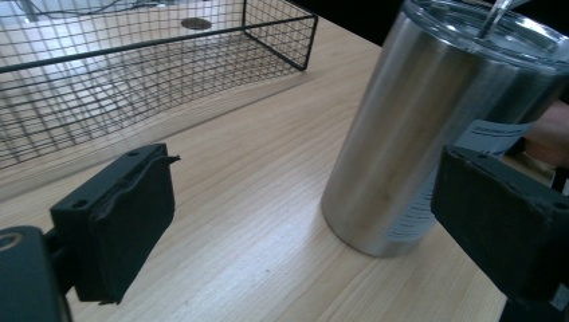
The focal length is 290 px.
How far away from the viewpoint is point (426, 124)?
0.151 m

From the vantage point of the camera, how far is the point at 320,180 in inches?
11.25

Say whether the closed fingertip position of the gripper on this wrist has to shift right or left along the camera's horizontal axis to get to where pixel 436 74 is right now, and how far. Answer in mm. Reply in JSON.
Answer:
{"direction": "right", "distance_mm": 62}

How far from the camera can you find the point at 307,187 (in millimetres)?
277

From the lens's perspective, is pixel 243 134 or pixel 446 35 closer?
pixel 446 35

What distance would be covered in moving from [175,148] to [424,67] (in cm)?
23.1

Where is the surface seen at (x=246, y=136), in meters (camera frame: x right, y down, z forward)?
(-0.041, -0.027, 0.314)

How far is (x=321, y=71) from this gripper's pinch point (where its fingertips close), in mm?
360

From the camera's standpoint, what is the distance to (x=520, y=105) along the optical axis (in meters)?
0.132

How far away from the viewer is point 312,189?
0.904 feet

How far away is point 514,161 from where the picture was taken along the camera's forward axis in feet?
1.177

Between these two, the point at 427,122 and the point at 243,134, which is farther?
the point at 243,134

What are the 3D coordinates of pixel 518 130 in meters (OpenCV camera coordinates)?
(0.117, -0.015, 0.145)

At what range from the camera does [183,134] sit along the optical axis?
0.986ft

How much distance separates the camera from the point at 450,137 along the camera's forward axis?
0.149m

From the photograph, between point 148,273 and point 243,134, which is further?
point 243,134

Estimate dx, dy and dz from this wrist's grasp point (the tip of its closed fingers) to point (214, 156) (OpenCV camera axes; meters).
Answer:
(-0.079, -0.007, 0.175)

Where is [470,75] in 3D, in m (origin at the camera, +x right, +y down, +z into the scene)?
(0.082, -0.038, 0.128)

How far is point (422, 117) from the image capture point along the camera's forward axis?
15.0 cm

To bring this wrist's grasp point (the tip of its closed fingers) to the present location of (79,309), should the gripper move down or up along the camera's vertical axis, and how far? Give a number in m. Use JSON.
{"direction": "down", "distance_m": 0.092}

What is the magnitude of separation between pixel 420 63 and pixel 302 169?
0.553 feet

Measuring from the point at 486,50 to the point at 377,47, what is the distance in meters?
0.458

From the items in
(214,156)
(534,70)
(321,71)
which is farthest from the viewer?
(321,71)

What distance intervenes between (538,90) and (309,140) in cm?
21.5

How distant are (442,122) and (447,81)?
22 mm

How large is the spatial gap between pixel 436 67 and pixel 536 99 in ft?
0.151

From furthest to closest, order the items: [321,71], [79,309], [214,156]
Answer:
[321,71] → [214,156] → [79,309]
